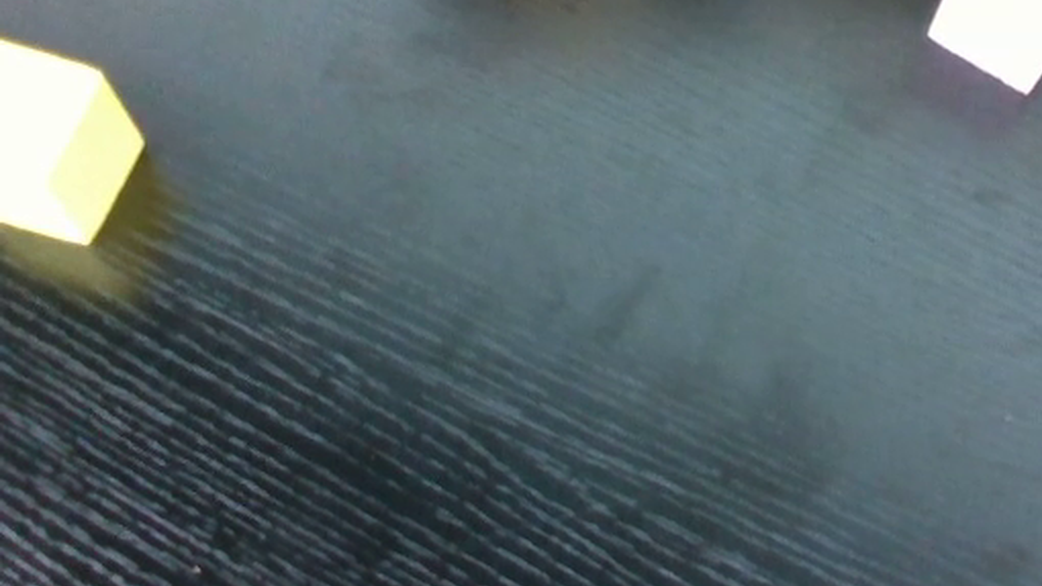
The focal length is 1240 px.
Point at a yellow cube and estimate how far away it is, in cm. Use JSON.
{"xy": [56, 145], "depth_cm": 31.9}
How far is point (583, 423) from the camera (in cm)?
33.0
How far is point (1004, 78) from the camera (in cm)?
38.7
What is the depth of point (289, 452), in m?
0.320
